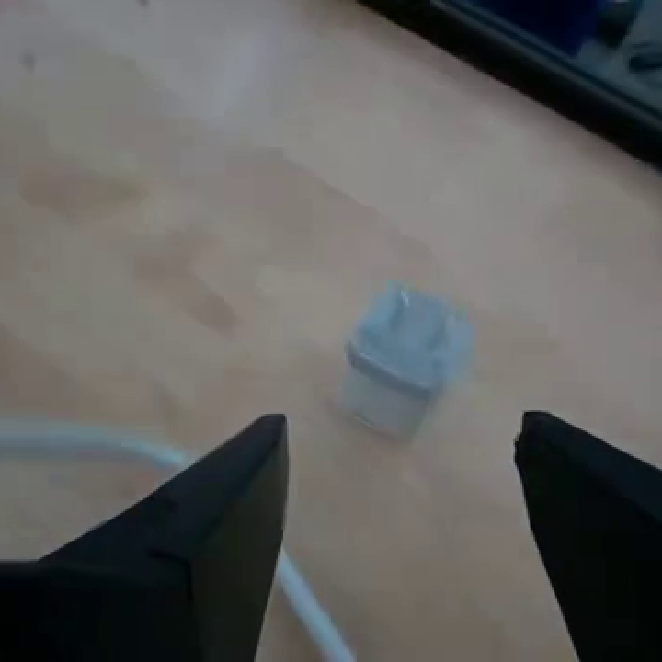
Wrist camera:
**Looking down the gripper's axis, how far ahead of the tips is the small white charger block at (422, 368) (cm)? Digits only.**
7.5

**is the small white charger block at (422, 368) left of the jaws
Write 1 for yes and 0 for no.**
0

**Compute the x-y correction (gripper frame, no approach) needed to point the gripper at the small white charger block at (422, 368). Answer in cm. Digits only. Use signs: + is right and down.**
(1.2, 2.1)

